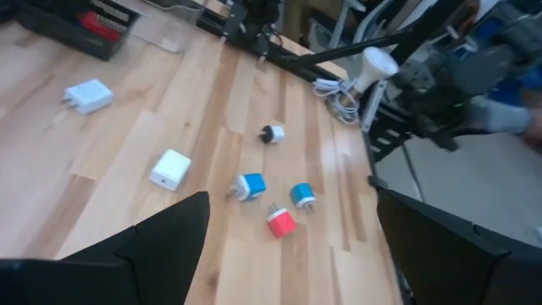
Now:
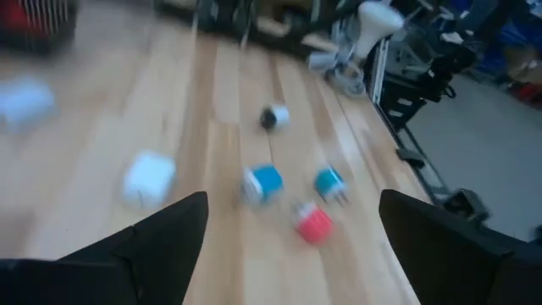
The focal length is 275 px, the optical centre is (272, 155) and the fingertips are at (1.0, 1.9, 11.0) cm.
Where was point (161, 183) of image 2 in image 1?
[178, 175]
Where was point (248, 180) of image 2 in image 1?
[240, 182]
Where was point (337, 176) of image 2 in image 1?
[310, 190]
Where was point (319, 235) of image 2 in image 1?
[284, 233]
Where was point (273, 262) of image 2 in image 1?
[246, 246]
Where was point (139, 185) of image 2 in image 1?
[163, 175]
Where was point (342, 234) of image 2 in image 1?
[302, 235]
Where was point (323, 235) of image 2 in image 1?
[287, 234]
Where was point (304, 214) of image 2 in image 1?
[277, 216]
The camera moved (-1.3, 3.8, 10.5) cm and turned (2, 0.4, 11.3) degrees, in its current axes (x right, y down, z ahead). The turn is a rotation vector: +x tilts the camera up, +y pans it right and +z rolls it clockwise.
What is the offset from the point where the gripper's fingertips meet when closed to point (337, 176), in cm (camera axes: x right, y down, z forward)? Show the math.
Match in image 1: (310, 190)
Lens distortion: small
Without the rotation = (310, 190) rotated by (-2, -0.4, -11.3) degrees = (315, 192)
Shift in x = 315 - 337 = -22 px
Pixels from centre = 315 - 272 = 43 px
Depth = (focal length * move right - pixels from centre * move ahead) / shift = (275 * (-1.3) - 43 * 10.5) / (-22) = (-357.5 - 451.5) / (-22) = -809 / (-22) = 36.8 cm
Right of the camera = (x - centre x) * depth / focal length = (337 - 272) * 36.8 / 275 = 8.7 cm
Down from the camera = (y - centre y) * depth / focal length = (176 - 155) * 36.8 / 275 = 2.8 cm
From the fingertips = (right, down, depth) - fingertips = (8.7, 2.8, 36.8) - (1.0, 1.9, 11.0) = (7.7, 0.9, 25.8) cm
If I closed now, would that point be between the fingertips? no
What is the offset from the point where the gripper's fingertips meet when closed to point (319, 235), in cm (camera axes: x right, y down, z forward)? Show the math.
Match in image 1: (284, 233)
Lens distortion: small
Without the rotation = (284, 233) rotated by (-2, -0.4, -11.3) degrees = (298, 240)
Shift in x = 298 - 319 = -21 px
Pixels from centre = 298 - 272 = 26 px
Depth = (focal length * move right - pixels from centre * move ahead) / shift = (275 * (-1.3) - 26 * 10.5) / (-21) = (-357.5 - 273) / (-21) = -630.5 / (-21) = 30.0 cm
Right of the camera = (x - centre x) * depth / focal length = (319 - 272) * 30.0 / 275 = 5.1 cm
Down from the camera = (y - centre y) * depth / focal length = (235 - 155) * 30.0 / 275 = 8.7 cm
From the fingertips = (right, down, depth) - fingertips = (5.1, 8.7, 30.0) - (1.0, 1.9, 11.0) = (4.1, 6.8, 19.0) cm
If I closed now, would that point be between the fingertips? no
